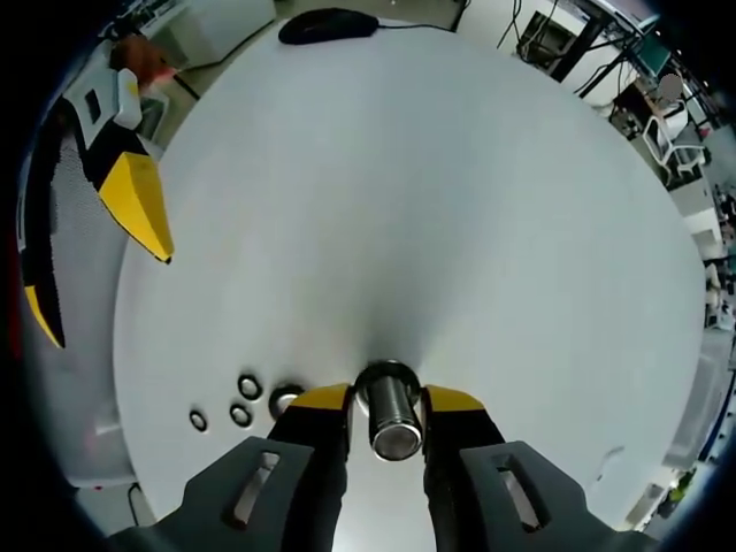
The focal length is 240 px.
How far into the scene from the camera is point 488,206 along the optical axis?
0.466 ft

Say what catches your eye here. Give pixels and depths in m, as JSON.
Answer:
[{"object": "large bolt", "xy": [393, 420], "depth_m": 0.070}]

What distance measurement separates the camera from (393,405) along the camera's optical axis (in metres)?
0.082

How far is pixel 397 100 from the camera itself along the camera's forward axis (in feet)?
0.488

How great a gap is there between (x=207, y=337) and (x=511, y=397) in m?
0.204

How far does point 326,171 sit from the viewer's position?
14.1 cm

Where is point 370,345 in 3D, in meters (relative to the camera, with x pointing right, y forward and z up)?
(-0.003, 0.132, -0.036)

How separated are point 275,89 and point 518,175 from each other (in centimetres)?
21.1

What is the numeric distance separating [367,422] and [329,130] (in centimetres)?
19.1

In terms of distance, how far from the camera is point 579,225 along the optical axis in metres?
0.144

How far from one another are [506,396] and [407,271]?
10.5 centimetres

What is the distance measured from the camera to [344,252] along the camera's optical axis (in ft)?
0.448

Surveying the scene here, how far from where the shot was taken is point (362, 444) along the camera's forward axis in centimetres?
12.6

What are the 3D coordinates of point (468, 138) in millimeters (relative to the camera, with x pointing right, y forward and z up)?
(67, 147, 104)

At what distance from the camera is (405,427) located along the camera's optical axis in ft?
0.223

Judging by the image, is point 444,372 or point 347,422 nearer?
point 347,422

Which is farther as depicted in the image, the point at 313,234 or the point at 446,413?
the point at 313,234
